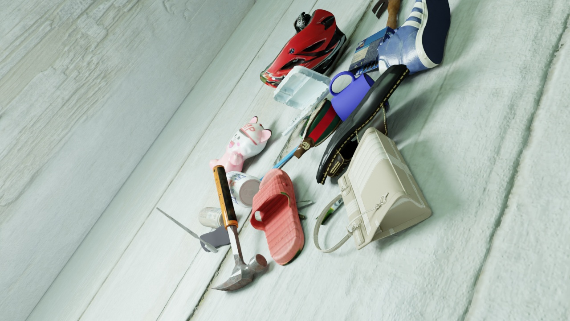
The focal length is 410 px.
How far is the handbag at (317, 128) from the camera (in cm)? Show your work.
Opposite edges: (333, 107), (294, 156)
Actual size across the view ~ 13.6 cm
Apparent size = sqrt((333 - 294)**2 + (156 - 107)**2) = 63 px
Depth = focal length * actual size / apparent size = 410 * 13.6 / 63 = 88.5 cm
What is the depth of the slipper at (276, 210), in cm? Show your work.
Opposite edges: (266, 173), (286, 264)
Actual size across the view ~ 18.7 cm
Apparent size = sqrt((286 - 266)**2 + (264 - 173)**2) = 93 px
Depth = focal length * actual size / apparent size = 410 * 18.7 / 93 = 82.4 cm
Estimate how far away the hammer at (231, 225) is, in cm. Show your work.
Opposite edges: (222, 165), (221, 290)
Actual size across the view ~ 27.4 cm
Apparent size = sqrt((222 - 221)**2 + (290 - 165)**2) = 125 px
Depth = focal length * actual size / apparent size = 410 * 27.4 / 125 = 89.9 cm
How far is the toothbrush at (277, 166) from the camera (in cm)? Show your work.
Opposite edges: (260, 180), (298, 147)
Actual size across the view ~ 12.5 cm
Apparent size = sqrt((298 - 260)**2 + (180 - 147)**2) = 50 px
Depth = focal length * actual size / apparent size = 410 * 12.5 / 50 = 102.5 cm
